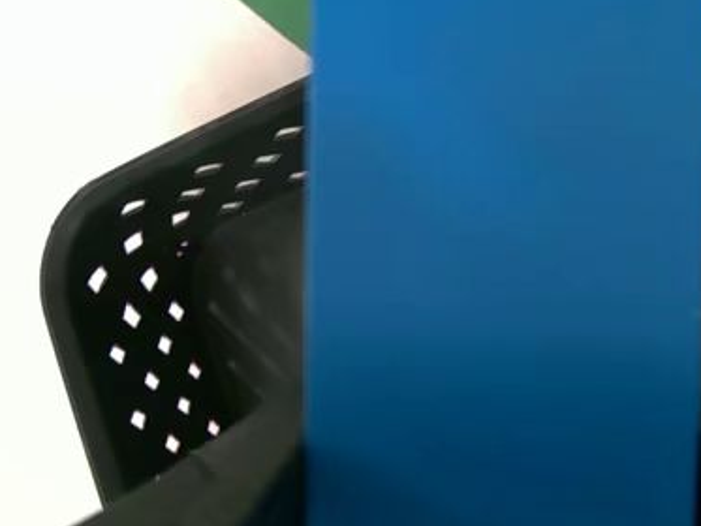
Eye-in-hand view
From the viewpoint of this shot, is the surface at (286, 282) under 10 cm away? Yes or no?
no
From the viewpoint of this shot, is the surface at (290, 444) under 6 cm away? Yes or no?
no
From the viewpoint of this shot, is the surface at (247, 89) under 15 cm away? Yes or no?
no
From the viewpoint of this shot, is the surface at (463, 448) under 4 cm away? Yes or no?
no
From the viewpoint of this shot, is the surface at (265, 57) under 13 cm away? Yes or no?
no
